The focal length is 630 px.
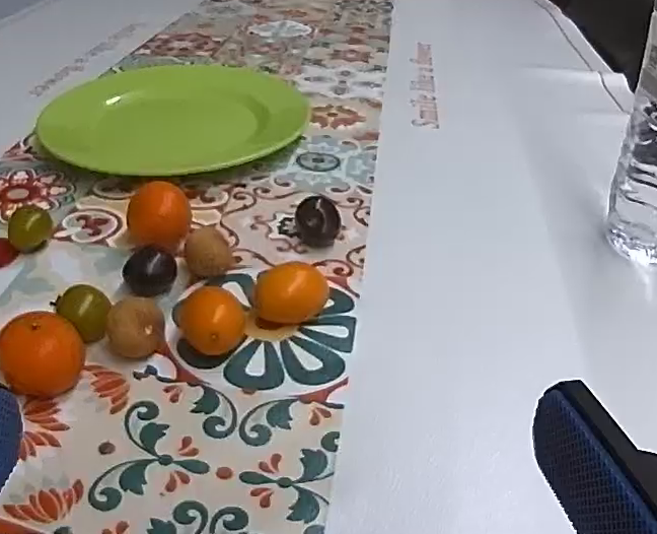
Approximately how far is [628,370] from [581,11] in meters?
0.810

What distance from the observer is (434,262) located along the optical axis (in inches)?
14.40

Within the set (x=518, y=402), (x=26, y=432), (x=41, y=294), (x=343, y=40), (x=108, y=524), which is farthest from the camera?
(x=343, y=40)

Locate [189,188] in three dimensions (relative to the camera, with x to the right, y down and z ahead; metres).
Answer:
(-0.095, -0.053, 0.418)

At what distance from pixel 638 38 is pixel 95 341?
743 millimetres

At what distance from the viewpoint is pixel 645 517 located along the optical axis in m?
0.075

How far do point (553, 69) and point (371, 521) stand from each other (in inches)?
24.90

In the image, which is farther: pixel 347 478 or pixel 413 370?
pixel 413 370

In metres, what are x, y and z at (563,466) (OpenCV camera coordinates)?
(0.042, 0.036, 0.103)

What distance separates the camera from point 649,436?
0.858 ft

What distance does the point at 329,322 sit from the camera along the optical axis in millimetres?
317

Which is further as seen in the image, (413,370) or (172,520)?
(413,370)

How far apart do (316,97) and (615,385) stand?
387 mm

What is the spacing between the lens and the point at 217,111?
0.514 meters

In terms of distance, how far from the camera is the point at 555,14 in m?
0.956

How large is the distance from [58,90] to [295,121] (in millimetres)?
263

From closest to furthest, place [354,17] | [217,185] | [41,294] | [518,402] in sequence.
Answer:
1. [518,402]
2. [41,294]
3. [217,185]
4. [354,17]

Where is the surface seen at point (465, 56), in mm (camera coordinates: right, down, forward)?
(170, -251, 717)

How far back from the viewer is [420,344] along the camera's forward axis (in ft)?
1.014

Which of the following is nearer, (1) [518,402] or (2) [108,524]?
(2) [108,524]

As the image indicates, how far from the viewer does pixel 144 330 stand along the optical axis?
27.5 cm

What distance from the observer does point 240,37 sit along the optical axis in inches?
28.76

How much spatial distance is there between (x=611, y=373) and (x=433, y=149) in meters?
0.252
